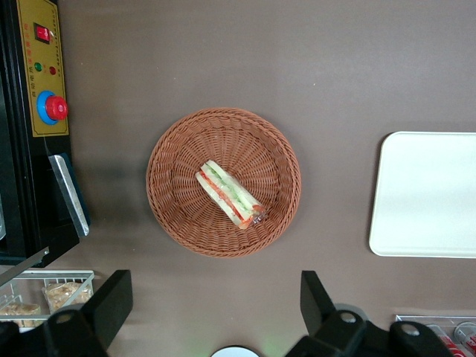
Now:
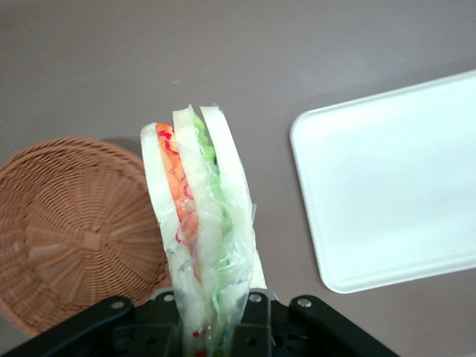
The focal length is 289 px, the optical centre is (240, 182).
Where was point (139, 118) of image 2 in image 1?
[278, 102]
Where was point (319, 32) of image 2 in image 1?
[425, 77]
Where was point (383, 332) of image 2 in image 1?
[394, 285]
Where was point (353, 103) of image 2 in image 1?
[430, 133]
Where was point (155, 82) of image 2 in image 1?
[300, 81]
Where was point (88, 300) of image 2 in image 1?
[207, 221]
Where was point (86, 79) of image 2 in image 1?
[249, 64]
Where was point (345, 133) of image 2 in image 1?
[417, 152]
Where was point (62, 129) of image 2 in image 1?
[220, 96]
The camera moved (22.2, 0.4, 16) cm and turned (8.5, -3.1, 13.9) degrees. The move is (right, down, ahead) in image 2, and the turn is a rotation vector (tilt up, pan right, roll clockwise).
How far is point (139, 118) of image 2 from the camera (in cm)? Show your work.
Match in image 1: (278, 102)
Lens distortion: small
Corrected for the turn = (278, 102) rotated by (-8.5, 3.1, -13.9) degrees = (278, 137)
Shift in x = 278 - 139 = 139 px
Pixels from centre = 278 - 240 = 38 px
Depth = (focal length * move right - pixels from centre * move ahead) / shift = (289 * 22.2 - 38 * 16) / 139 = (6415.8 - 608) / 139 = 5807.8 / 139 = 41.8 cm
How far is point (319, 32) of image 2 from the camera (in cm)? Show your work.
Match in image 1: (425, 77)
Lens distortion: small
Corrected for the turn = (425, 77) rotated by (-8.5, 3.1, -13.9) degrees = (412, 79)
Shift in x = 412 - 319 = 93 px
Pixels from centre = 412 - 240 = 172 px
Depth = (focal length * move right - pixels from centre * move ahead) / shift = (289 * 22.2 - 172 * 16) / 93 = (6415.8 - 2752) / 93 = 3663.8 / 93 = 39.4 cm
